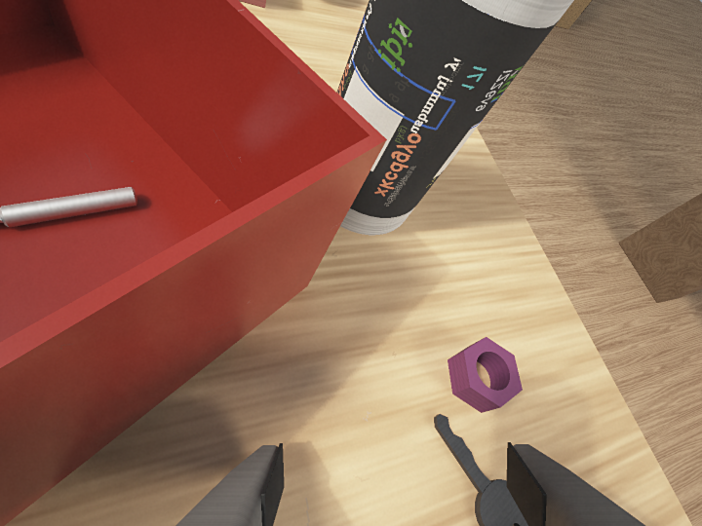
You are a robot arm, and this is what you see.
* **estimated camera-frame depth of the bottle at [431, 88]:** 126mm
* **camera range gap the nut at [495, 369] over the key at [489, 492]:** 25mm
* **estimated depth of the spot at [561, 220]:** 1313mm
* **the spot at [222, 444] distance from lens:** 133mm
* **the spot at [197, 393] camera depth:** 138mm
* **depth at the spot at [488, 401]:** 160mm
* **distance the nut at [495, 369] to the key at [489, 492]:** 49mm
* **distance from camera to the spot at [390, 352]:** 170mm
